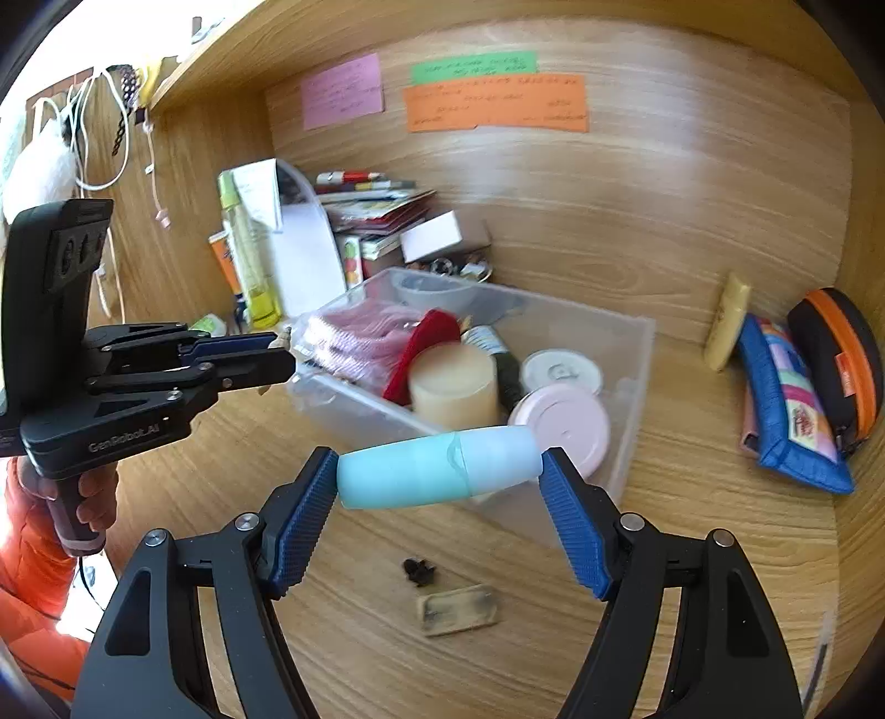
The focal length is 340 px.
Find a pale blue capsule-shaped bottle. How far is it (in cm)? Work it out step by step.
Location: (437, 470)
Opposite edges: (436, 434), (445, 502)
Apparent size = sqrt((445 - 436)**2 + (502 - 434)**2) = 69 px
Physical size ~ 2.3 cm
Distance from the camera = focal length * physical size / apparent size = 340 * 2.3 / 69 = 11.3 cm
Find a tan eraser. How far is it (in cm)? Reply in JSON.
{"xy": [457, 609], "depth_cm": 14.5}
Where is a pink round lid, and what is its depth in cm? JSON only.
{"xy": [559, 421], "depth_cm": 18.5}
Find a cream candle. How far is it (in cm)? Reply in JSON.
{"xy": [454, 387], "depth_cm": 19.6}
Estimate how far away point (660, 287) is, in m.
0.304
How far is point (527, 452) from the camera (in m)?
0.111
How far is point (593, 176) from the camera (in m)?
0.278
